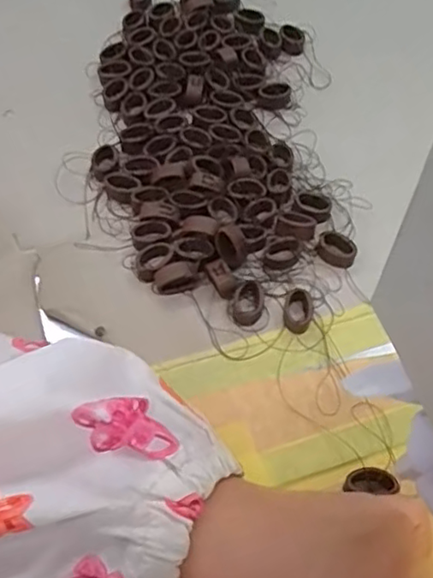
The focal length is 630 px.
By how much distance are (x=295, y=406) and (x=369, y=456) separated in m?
0.039

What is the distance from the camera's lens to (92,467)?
0.674 feet

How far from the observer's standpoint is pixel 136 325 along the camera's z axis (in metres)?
0.311

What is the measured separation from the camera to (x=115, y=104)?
0.384 m

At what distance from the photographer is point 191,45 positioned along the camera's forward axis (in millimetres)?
414

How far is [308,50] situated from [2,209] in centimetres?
22.5

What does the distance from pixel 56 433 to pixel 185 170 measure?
0.604 ft

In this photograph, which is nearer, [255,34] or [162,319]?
[162,319]

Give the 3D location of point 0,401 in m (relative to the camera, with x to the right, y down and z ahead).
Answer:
(-0.069, 0.036, 0.202)

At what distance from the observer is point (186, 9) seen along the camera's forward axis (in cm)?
43.2

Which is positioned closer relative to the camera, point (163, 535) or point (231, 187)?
point (163, 535)

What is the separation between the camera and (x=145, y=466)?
0.203 m

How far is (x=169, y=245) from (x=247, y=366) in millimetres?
77

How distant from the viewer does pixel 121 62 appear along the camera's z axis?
0.396 meters

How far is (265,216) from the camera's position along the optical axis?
33.7 centimetres

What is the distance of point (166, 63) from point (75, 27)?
255 millimetres

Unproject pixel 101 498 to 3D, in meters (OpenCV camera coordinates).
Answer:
(-0.036, 0.065, 0.194)

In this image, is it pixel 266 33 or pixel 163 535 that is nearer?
pixel 163 535

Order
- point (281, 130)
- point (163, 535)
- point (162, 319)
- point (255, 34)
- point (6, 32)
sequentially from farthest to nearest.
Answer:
point (6, 32), point (255, 34), point (281, 130), point (162, 319), point (163, 535)

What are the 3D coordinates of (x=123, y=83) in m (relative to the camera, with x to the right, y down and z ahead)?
(-0.056, -0.125, 0.389)

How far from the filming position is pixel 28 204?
347mm

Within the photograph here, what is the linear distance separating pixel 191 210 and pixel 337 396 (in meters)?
0.125

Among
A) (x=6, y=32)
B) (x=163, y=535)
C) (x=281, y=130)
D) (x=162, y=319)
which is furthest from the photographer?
(x=6, y=32)
